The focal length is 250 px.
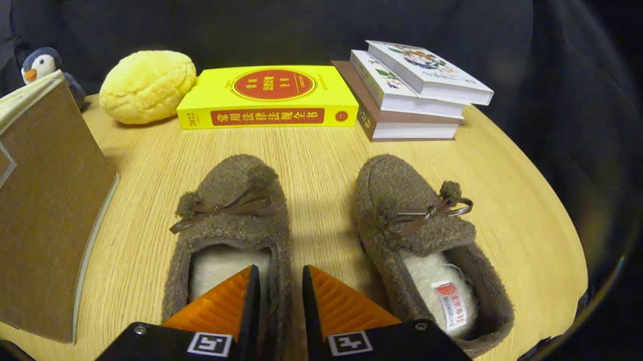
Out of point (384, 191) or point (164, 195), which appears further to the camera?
point (164, 195)

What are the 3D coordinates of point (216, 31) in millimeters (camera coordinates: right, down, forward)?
(-231, -404, 452)

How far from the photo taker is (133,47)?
42.4 centimetres

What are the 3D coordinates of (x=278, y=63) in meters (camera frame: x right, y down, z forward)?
(-0.098, -0.329, 0.551)

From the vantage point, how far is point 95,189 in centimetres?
18.6

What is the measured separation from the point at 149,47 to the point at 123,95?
34.6cm

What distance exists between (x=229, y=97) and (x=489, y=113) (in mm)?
834

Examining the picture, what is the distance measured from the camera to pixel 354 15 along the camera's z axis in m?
0.476

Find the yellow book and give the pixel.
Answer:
(268, 98)

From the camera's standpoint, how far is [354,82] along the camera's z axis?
0.410 meters

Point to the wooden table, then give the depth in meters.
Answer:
(321, 152), 0.322 meters

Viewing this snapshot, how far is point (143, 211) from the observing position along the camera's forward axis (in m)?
0.212

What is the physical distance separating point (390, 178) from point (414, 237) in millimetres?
68

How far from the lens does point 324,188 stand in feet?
0.895

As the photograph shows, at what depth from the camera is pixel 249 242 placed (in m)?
0.140

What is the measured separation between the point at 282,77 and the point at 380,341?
17.40 inches

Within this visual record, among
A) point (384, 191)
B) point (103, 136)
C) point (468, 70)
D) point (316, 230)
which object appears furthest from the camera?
point (468, 70)

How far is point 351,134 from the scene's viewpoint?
36.1 cm

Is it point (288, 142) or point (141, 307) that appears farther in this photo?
point (288, 142)
